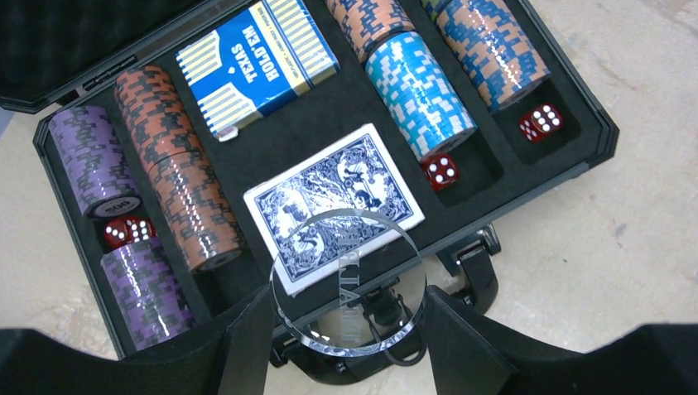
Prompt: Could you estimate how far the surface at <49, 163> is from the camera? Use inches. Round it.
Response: 10 inches.

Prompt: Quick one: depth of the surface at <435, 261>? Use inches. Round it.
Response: The depth is 10 inches.

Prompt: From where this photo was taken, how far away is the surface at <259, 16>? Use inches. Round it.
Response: 9 inches from the camera.

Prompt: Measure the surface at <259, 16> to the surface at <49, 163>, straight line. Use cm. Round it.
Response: Best guess: 18 centimeters.

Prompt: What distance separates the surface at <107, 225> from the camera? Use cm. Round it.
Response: That's 25 centimeters.

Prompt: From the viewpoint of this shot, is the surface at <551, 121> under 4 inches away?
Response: no

